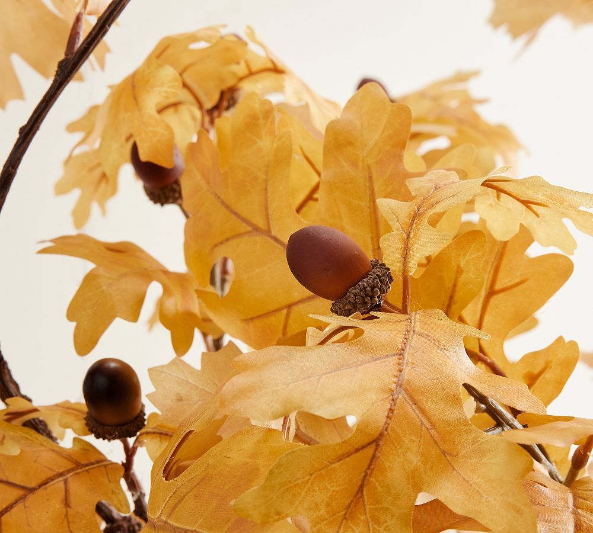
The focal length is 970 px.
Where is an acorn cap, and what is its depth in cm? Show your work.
Pixel: (366, 291)
Edges: (338, 314), (389, 271)
Apparent size = √((389 - 338)² + (314 - 271)²) = 67 px
Real size ≈ 1.9 cm
Distance = focal length × real size / apparent size = 970 × 1.9 / 67 = 27.5 cm
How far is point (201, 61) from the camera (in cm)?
40.1
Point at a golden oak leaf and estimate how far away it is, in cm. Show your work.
Pixel: (247, 228)
Edges: (240, 102), (261, 346)
Apparent size = √((261 - 240)² + (346 - 102)²) = 245 px
Real size ≈ 8.1 cm
Distance = focal length × real size / apparent size = 970 × 8.1 / 245 = 32.1 cm
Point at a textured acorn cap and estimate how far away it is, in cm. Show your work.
Pixel: (115, 429)
Edges: (88, 429), (145, 423)
Apparent size = √((145 - 88)² + (429 - 423)²) = 57 px
Real size ≈ 2.0 cm
Distance = focal length × real size / apparent size = 970 × 2.0 / 57 = 34.0 cm
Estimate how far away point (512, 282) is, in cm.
31.3
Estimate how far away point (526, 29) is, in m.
0.454
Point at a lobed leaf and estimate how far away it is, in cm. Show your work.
Pixel: (127, 291)
Edges: (38, 252), (218, 330)
Apparent size = √((218 - 38)² + (330 - 252)²) = 196 px
Real size ≈ 7.2 cm
Distance = focal length × real size / apparent size = 970 × 7.2 / 196 = 35.6 cm
